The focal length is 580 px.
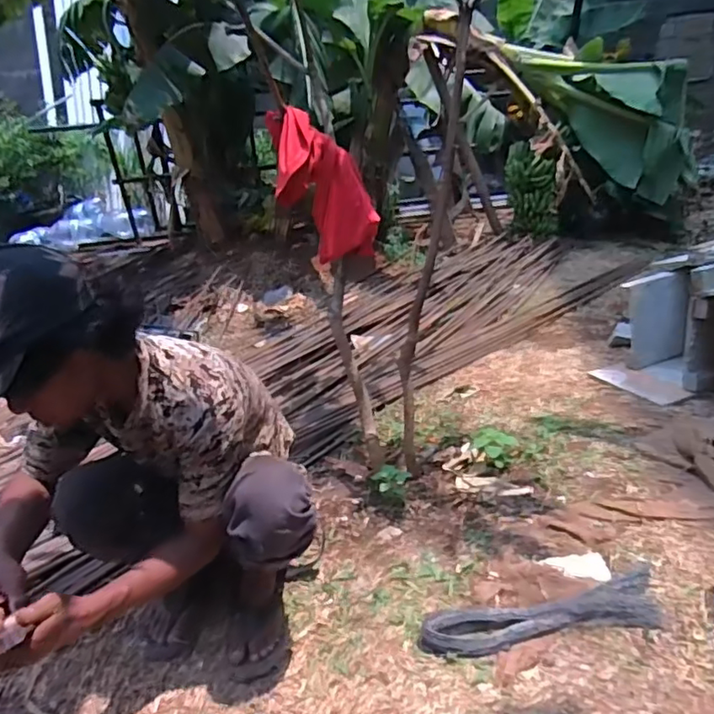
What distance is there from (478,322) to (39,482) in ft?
6.16

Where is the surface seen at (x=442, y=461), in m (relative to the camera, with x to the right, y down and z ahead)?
(0.227, 0.278, 1.548)

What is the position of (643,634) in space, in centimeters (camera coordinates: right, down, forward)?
(49.2, 47.6, 100.1)

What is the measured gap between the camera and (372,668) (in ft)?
3.26

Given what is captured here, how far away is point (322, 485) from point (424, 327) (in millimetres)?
1210

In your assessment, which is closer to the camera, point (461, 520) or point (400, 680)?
point (400, 680)

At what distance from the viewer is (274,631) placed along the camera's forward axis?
1058 mm

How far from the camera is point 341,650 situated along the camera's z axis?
3.380ft

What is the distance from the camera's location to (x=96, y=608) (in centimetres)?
78.8

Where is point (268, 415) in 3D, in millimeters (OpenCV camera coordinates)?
(-165, 109, 1086)

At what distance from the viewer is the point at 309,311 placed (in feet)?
8.87

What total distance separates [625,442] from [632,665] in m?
0.69

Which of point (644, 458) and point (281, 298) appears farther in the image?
point (281, 298)

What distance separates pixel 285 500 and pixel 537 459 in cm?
86.4

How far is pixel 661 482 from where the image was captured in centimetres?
134.0

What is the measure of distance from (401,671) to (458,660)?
0.10m

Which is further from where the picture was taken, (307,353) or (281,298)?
(281,298)

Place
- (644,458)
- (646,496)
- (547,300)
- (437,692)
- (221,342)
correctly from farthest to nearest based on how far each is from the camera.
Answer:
(547,300)
(221,342)
(644,458)
(646,496)
(437,692)

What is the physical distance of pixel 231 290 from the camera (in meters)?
2.84

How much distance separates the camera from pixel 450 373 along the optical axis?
2.08 m

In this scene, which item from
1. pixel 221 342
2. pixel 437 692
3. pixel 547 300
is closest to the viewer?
pixel 437 692

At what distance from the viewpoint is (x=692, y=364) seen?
5.615 feet
